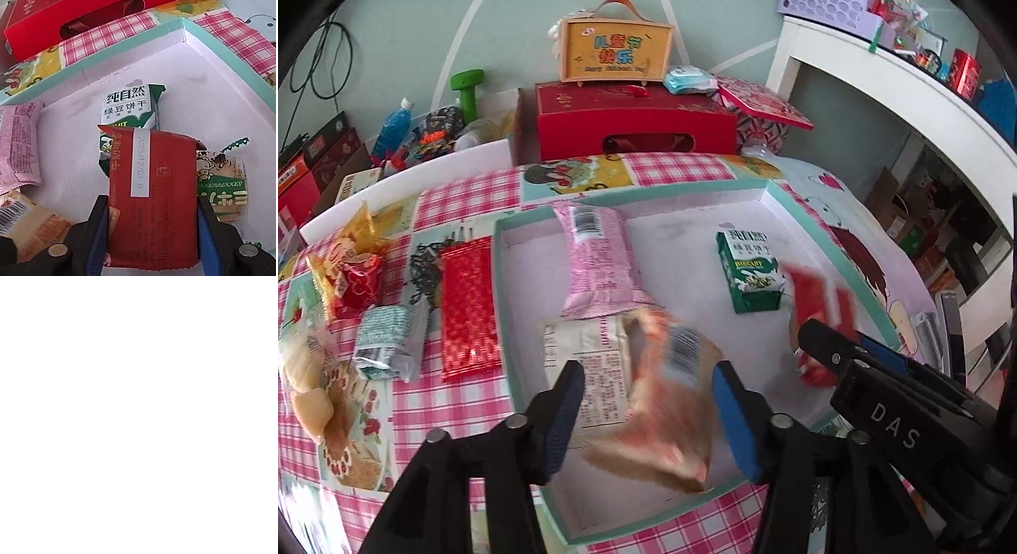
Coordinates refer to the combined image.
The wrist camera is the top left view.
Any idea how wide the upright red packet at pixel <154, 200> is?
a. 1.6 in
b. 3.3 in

a

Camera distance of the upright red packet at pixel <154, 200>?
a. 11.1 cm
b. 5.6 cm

a

